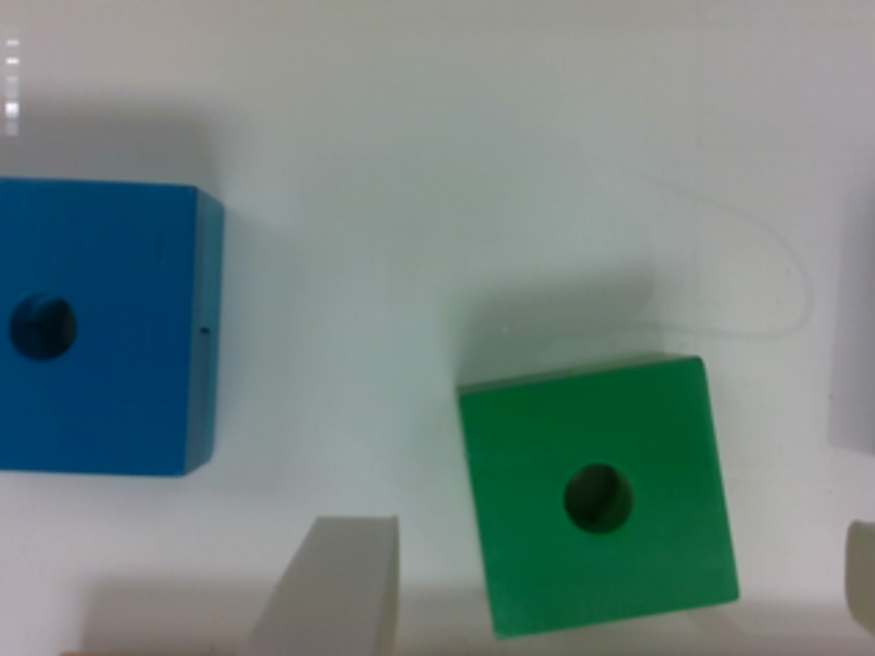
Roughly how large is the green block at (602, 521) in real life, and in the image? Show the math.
Real size ≈ 5.8 cm
Opposite edges: (580, 376), (618, 619)
Apparent size = √((618 - 580)² + (619 - 376)²) = 246 px
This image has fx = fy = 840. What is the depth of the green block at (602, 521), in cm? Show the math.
Distance from the camera = focal length · real size / apparent size = 840 · 5.8 / 246 = 19.8 cm
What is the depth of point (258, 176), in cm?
22.7
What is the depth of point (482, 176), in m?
0.228
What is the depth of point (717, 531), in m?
0.200
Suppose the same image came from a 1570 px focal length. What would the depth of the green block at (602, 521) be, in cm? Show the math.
Distance from the camera = focal length · real size / apparent size = 1570 · 5.8 / 246 = 37.0 cm
